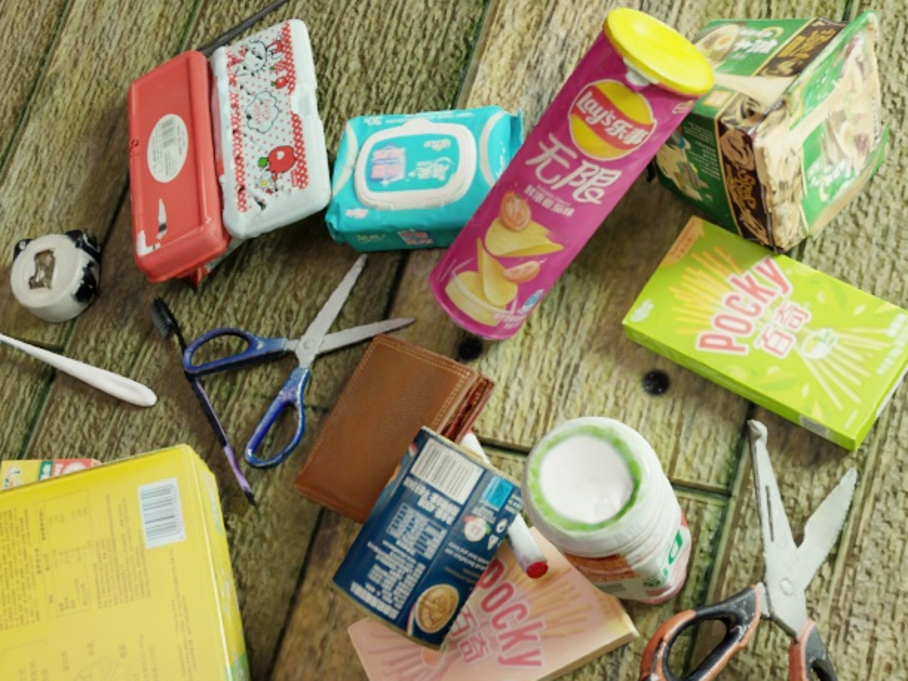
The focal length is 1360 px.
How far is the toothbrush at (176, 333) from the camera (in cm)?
96.9
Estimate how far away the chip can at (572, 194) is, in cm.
82.7
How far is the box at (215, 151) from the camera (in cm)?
100.6
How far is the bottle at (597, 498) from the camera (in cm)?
72.6
